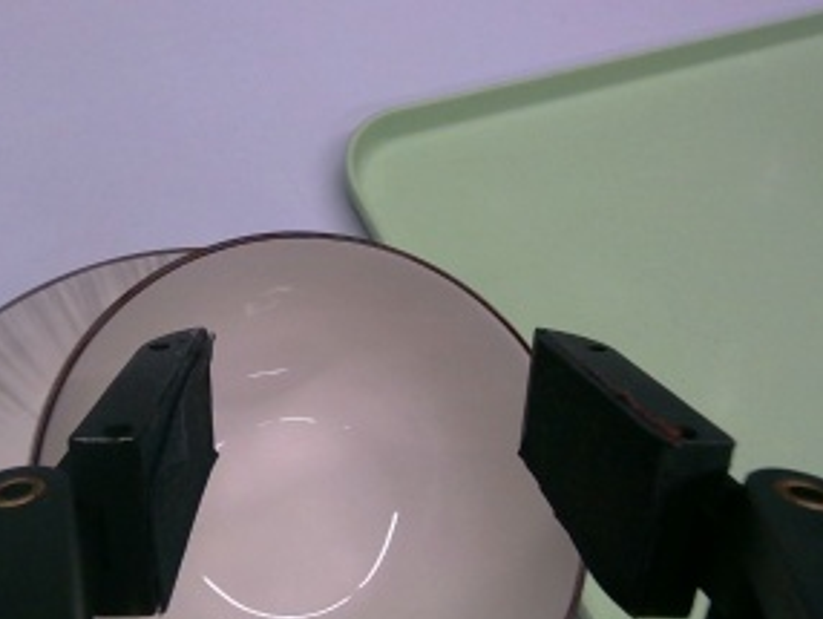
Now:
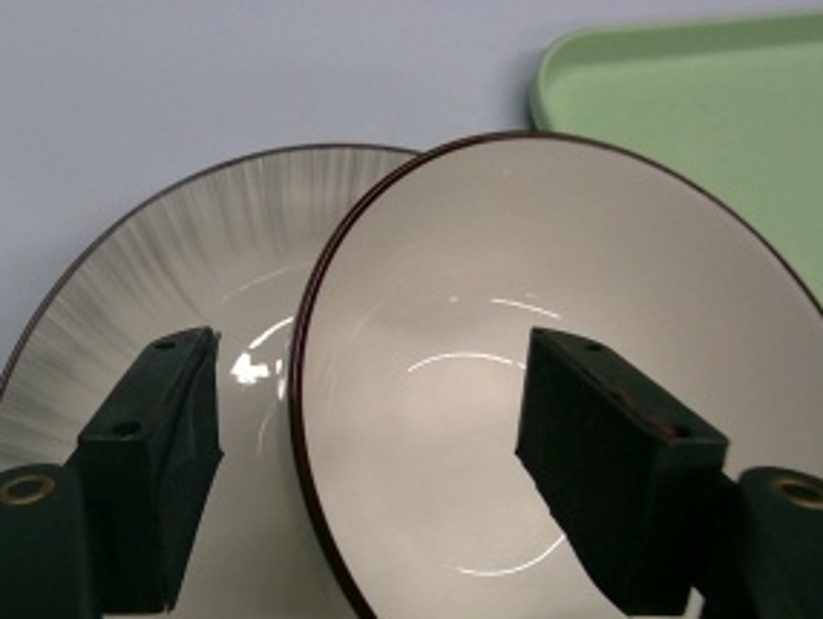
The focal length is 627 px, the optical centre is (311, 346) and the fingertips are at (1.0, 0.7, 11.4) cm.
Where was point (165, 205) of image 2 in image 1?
out of view
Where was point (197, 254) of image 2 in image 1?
[30, 368]
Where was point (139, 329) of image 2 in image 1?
out of view
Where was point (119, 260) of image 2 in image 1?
out of view
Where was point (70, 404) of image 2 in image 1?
out of view
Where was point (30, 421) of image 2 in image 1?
out of view
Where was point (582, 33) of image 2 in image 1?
[386, 112]
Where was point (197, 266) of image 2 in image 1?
[32, 378]
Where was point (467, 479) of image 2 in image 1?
[285, 534]
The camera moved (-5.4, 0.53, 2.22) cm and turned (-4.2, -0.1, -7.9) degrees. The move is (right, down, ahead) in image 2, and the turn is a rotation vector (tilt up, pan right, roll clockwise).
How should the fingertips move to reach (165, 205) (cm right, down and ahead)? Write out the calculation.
In image 1: out of view, so can't triangulate
Estimated depth ≈ 15.3 cm
Right of the camera = (x − centre x) × depth / focal length = (165 − 311) × 15.3 / 627 = -3.6 cm
Down from the camera = (y − centre y) × depth / focal length = (205 − 346) × 15.3 / 627 = -3.4 cm
From the fingertips = (right, down, depth) − fingertips = (-3.6, -3.4, 15.3) − (1.0, 0.7, 11.4) = (-4.6, -4.1, 3.9) cm
Between the fingers? no
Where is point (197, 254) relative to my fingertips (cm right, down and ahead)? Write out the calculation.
In image 1: (30, 368)
Lens distortion: small
Corrected for the turn = (30, 368) rotated by (4.2, 0.1, 7.9) degrees = (33, 283)
Shift in x = 33 − 197 = -164 px
Pixels from centre = 33 − 311 = -278 px
Depth = (focal length × move right − pixels from centre × move ahead) / shift = (627 × (-5.4) − (-278) × 2.22) / (-164) = (-3385.8 − (-617.16)) / (-164) = -2768.64 / (-164) = 16.9 cm
Right of the camera = (x − centre x) × depth / focal length = (197 − 311) × 16.9 / 627 = -3.1 cm
Down from the camera = (y − centre y) × depth / focal length = (254 − 346) × 16.9 / 627 = -2.5 cm
From the fingertips = (right, down, depth) − fingertips = (-3.1, -2.5, 16.9) − (1.0, 0.7, 11.4) = (-4.1, -3.2, 5.5) cm
Between the fingers? no
